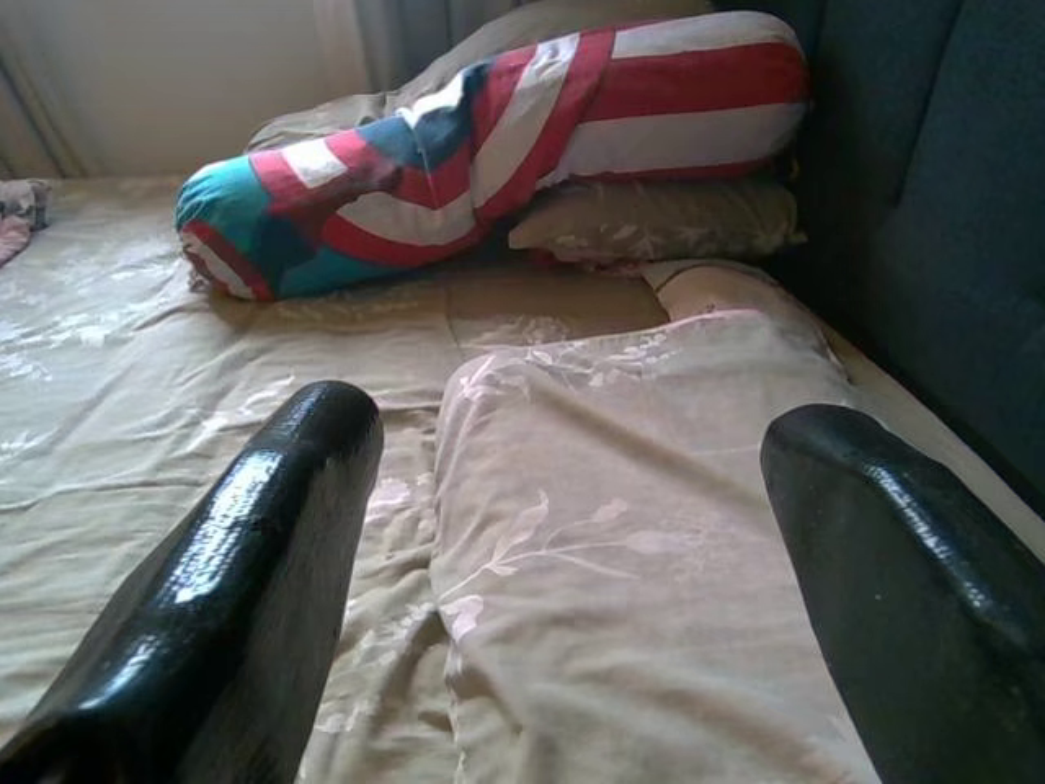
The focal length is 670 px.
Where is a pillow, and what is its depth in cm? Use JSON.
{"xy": [596, 224], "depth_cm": 88.3}
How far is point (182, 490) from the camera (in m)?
0.633
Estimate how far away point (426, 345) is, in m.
0.831
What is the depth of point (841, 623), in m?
0.084
